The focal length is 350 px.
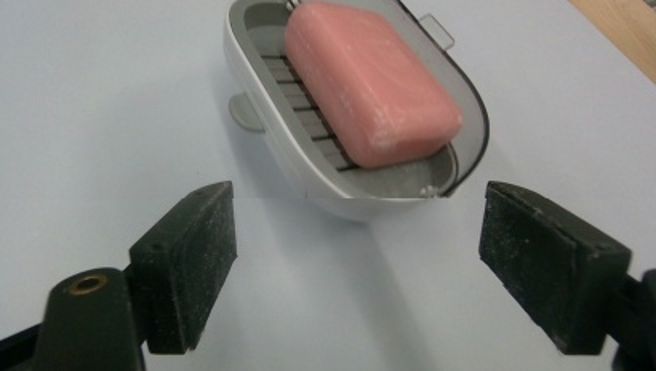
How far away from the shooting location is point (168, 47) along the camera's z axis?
223 mm

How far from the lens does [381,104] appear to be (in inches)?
5.20

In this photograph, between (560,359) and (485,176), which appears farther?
(485,176)

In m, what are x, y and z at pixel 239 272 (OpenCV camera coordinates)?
(-0.041, 0.041, 0.163)

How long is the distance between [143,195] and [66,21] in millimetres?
149

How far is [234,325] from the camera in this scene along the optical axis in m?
0.153

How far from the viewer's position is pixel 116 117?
0.199m

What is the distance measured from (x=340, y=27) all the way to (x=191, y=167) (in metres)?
0.104

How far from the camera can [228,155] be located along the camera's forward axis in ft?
0.619

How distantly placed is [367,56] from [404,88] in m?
0.021

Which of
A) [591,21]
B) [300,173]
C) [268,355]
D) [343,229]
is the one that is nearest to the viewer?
[300,173]

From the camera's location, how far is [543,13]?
0.242 m

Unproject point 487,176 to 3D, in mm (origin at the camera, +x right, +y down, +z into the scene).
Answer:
(86, -5, 186)

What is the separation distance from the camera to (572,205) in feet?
0.592

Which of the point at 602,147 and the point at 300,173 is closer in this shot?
the point at 300,173

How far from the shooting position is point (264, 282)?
161mm

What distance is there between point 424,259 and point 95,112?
199mm

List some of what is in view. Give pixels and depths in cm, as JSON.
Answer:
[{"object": "white soap dish", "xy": [298, 162], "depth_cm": 12.3}]
